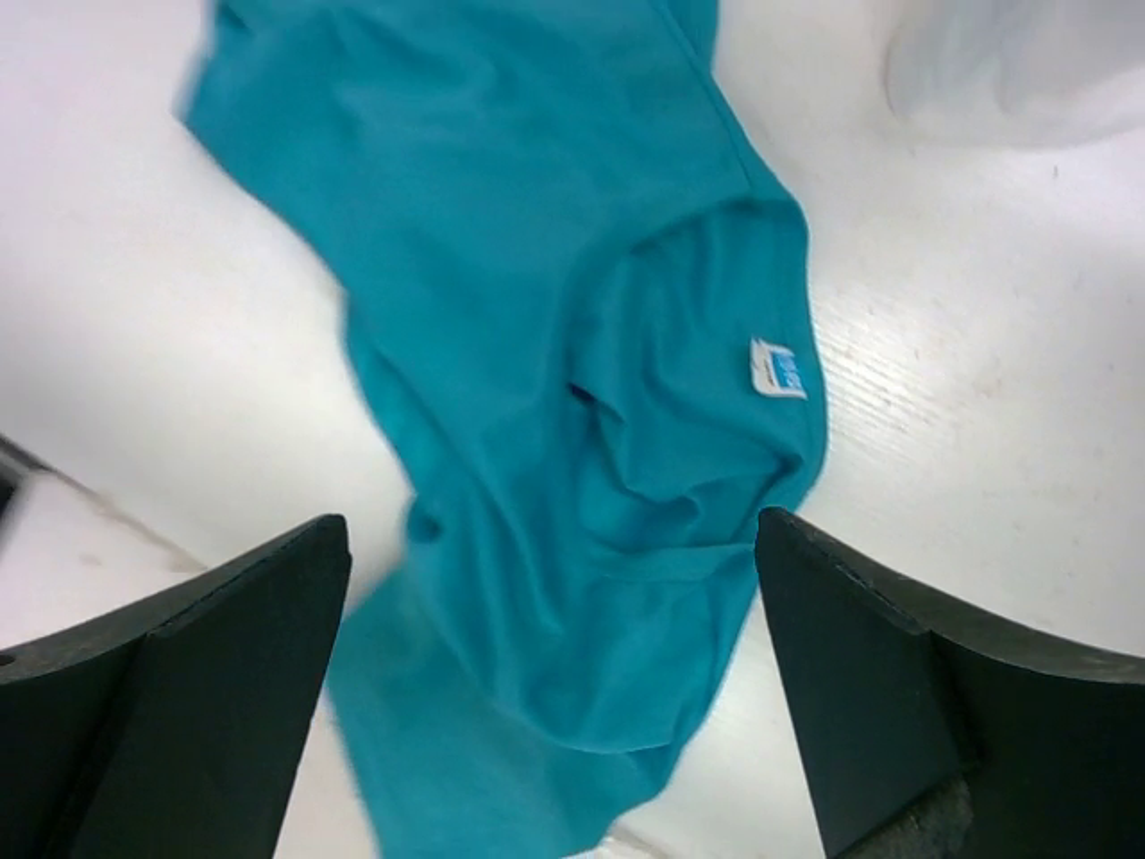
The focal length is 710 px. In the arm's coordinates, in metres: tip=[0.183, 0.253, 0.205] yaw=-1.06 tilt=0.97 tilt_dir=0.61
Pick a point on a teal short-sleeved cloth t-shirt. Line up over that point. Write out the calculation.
Teal short-sleeved cloth t-shirt: at (542, 210)
Spot straight below the gripper: (615, 510)
Error right in the image ≈ -0.025 m
Error up in the image ≈ 0.123 m
Image right, in the arm's axes = (cos(yaw), sin(yaw)) = (cos(-1.06), sin(-1.06)) = (0.489, -0.872)
Image up, in the arm's axes = (-sin(yaw), cos(yaw)) = (0.872, 0.489)
Move = error right × image right + error up × image up = -0.025 × (0.489, -0.872) + 0.123 × (0.872, 0.489) = (0.095, 0.082) m
Goal = tip + move = (0.183, 0.253) + (0.095, 0.082) = (0.278, 0.335) m
Distance to move = √(0.095² + 0.082²) = 0.125 m
Lined up before the move (within 0.02 m)? 0.125 ≥ 0.02, so no
